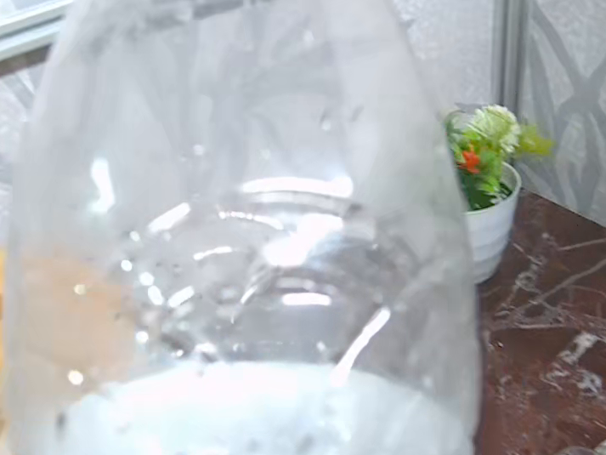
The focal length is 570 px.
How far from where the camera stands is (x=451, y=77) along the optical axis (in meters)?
0.87

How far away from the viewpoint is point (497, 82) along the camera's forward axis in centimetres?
91.5

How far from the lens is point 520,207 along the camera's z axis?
33.35 inches

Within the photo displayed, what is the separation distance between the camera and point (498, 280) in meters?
0.73

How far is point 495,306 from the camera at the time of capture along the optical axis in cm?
69.7

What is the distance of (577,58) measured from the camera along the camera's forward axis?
0.81 metres

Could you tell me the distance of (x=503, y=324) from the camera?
0.67m
